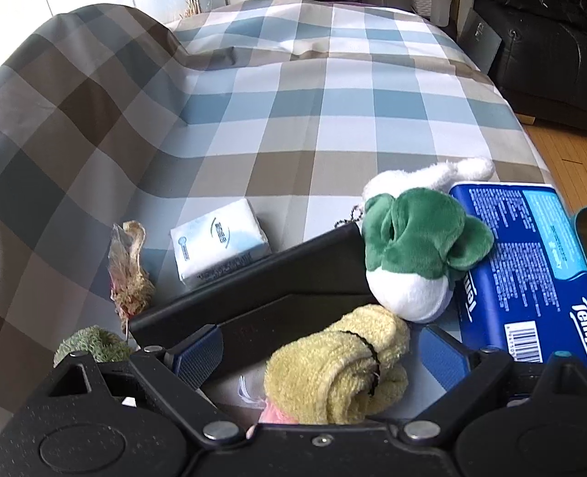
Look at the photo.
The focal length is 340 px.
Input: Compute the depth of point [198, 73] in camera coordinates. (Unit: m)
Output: ~0.456 m
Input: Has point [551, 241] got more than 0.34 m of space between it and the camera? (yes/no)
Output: no
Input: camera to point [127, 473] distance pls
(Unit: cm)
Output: ~4.4 cm
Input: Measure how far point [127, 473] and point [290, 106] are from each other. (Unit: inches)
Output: ~15.8 in
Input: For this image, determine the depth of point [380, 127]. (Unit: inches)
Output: ~13.8 in
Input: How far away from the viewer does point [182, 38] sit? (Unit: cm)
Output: ~52.0 cm
